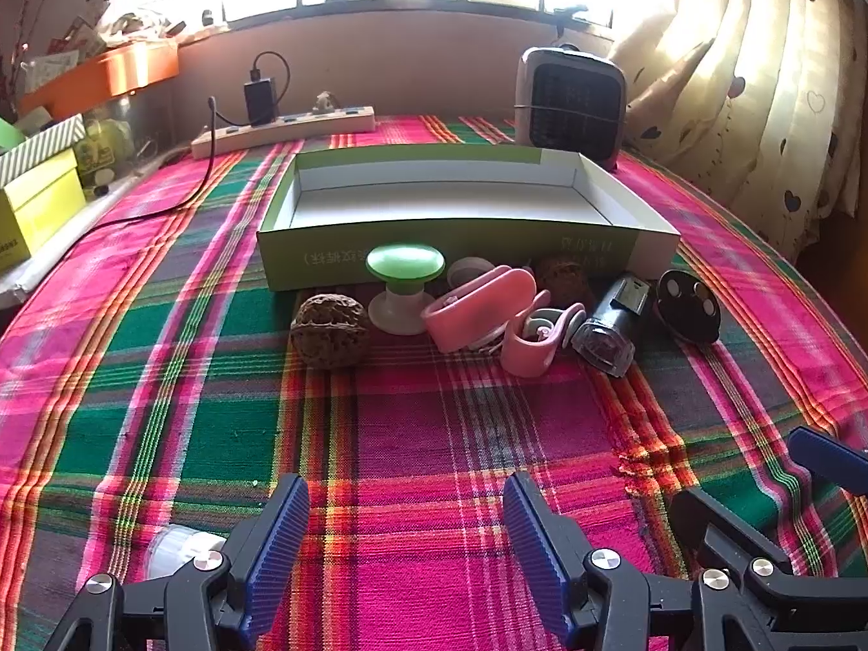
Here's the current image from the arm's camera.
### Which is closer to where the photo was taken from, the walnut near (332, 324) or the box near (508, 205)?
walnut

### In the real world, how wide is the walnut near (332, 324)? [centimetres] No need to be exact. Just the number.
3

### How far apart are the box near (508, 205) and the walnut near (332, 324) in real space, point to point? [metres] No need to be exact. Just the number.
0.19

